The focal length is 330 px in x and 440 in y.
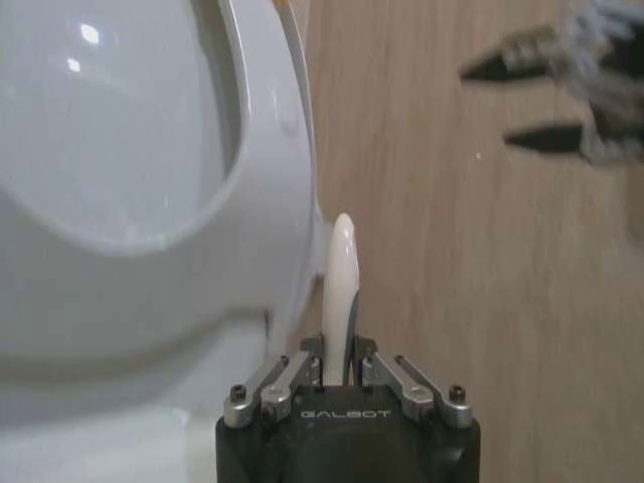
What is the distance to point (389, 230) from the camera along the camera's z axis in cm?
65.1

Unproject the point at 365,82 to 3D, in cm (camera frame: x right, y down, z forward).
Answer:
(8.8, -27.1, 73.2)

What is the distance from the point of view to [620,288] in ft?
1.388

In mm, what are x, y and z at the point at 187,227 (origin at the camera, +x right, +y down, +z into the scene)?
(-110, -9, 258)

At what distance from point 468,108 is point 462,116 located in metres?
0.014

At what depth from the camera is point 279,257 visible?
326mm

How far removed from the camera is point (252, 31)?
0.348 metres

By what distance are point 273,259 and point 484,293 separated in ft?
1.229

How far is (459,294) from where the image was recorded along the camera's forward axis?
552 millimetres

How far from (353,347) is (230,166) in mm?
224

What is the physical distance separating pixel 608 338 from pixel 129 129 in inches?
23.36

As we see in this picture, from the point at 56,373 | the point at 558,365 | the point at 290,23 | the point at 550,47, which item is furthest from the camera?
the point at 558,365

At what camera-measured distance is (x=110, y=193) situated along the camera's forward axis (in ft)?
0.921

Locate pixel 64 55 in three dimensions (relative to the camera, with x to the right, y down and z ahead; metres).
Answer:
(-0.220, -0.118, 0.273)

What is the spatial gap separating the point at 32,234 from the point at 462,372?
0.555 meters

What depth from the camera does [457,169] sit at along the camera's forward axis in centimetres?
57.4

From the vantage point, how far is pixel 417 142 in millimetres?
630

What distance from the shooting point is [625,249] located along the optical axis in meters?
0.424

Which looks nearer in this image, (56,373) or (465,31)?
(56,373)

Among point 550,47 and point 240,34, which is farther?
point 240,34

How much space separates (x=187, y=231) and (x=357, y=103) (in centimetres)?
56.3

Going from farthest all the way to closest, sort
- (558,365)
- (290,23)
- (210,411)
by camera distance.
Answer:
(558,365), (290,23), (210,411)

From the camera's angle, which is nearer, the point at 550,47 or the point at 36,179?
the point at 550,47
